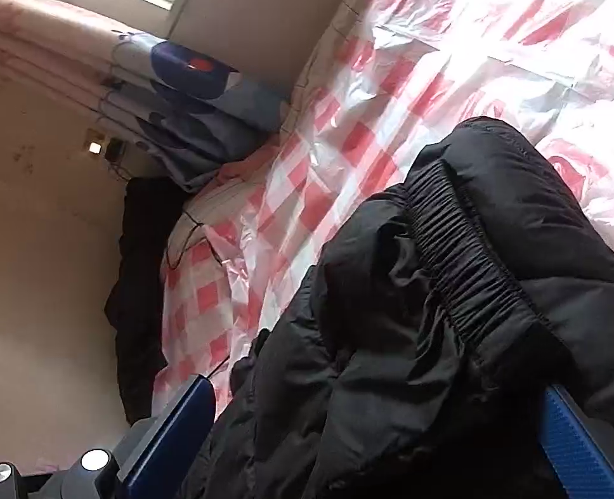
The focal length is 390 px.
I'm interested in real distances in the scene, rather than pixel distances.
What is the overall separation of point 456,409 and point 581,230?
3.15 inches

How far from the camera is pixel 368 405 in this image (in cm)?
12.2

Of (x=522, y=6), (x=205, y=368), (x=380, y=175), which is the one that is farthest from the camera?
(x=205, y=368)

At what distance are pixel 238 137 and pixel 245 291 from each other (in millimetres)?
398

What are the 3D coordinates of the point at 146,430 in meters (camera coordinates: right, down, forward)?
(-0.042, 0.044, 0.084)

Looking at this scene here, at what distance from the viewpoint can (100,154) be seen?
1.015m

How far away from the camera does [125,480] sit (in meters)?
0.066

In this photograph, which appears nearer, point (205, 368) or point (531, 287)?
point (531, 287)

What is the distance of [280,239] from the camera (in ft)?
1.854

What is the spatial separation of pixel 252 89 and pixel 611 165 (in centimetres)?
75.8

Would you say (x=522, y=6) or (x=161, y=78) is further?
(x=161, y=78)

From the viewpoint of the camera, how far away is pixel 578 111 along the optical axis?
0.181 meters

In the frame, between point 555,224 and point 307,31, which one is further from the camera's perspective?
point 307,31

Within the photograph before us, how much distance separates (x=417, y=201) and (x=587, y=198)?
0.325ft

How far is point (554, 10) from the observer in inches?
8.65

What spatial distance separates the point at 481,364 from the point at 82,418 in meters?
1.039

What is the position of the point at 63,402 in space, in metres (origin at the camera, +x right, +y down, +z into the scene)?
(-0.651, 0.375, 0.809)

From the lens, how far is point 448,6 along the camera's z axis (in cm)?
36.5

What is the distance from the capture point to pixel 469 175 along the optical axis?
0.147 m

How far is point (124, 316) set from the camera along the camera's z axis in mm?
763

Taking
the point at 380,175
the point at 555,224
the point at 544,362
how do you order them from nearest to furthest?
the point at 544,362, the point at 555,224, the point at 380,175

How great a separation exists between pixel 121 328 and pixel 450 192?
80.1cm

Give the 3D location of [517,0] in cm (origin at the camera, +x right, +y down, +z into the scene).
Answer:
(18.0, -23.4, 26.3)
